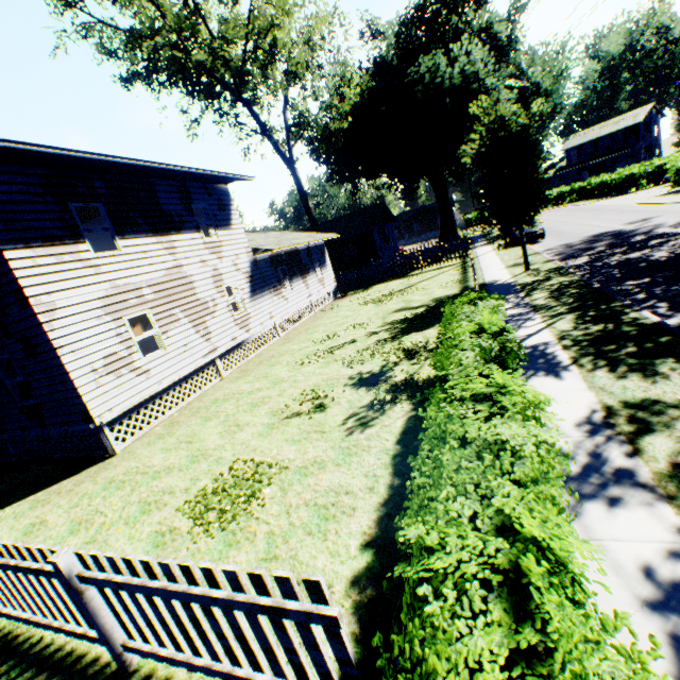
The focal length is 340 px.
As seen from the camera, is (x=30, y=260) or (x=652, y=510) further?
(x=30, y=260)

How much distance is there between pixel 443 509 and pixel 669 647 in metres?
2.22

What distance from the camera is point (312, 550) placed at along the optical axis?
4586mm

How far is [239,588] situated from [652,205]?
3328 cm

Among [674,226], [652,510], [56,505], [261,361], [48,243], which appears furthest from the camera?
[674,226]

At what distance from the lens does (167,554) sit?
5355 millimetres

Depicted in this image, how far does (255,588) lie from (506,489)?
6.65 ft

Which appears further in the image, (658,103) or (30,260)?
(658,103)

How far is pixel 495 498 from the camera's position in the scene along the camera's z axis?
7.91ft

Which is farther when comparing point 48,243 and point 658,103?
point 658,103

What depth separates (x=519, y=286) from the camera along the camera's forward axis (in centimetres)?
1378

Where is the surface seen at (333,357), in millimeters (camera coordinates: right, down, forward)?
(-254, 645, 12500)

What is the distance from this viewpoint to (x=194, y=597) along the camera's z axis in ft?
9.35

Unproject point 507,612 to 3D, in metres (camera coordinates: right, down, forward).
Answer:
(0.91, 1.48, 1.85)

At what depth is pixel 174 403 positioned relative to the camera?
11.9 metres

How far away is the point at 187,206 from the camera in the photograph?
13992mm

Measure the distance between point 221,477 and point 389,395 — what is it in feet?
13.3

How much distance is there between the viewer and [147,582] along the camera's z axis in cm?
307

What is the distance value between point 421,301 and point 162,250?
11587mm

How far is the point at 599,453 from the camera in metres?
4.59

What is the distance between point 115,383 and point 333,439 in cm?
721

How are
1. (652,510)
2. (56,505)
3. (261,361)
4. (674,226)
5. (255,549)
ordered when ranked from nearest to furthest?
1. (652,510)
2. (255,549)
3. (56,505)
4. (261,361)
5. (674,226)

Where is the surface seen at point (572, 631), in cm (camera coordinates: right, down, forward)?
(115, 144, 168)
